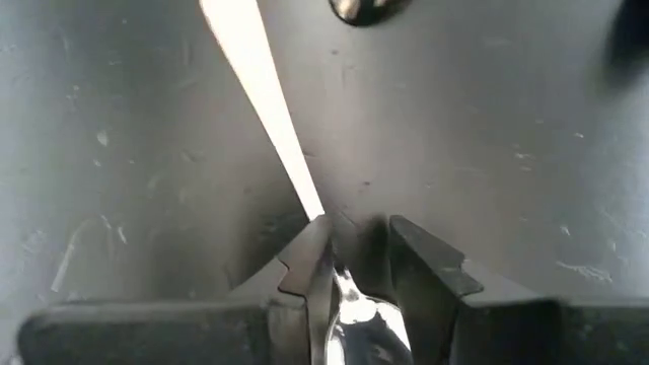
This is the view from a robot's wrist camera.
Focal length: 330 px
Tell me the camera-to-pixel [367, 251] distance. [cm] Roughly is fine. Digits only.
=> 11
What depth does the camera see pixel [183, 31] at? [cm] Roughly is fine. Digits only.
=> 11
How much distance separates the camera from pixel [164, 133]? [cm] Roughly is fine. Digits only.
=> 11
